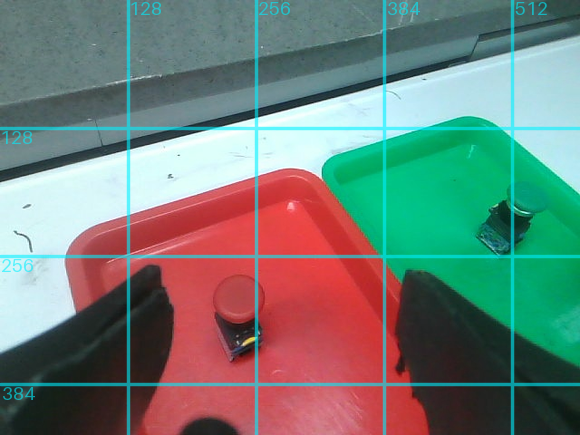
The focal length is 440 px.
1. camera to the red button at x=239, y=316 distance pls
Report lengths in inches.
12.5
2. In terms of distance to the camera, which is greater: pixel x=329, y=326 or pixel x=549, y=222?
pixel x=549, y=222
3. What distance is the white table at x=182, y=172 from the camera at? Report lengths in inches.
20.3
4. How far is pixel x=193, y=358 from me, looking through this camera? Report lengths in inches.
14.5
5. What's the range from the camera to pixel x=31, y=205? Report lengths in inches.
18.2
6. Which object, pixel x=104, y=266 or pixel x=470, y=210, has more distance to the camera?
pixel x=470, y=210
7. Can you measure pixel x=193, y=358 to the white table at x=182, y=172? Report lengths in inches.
8.8
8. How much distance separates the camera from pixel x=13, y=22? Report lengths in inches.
20.2
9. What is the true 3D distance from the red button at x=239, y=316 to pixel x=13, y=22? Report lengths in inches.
17.6
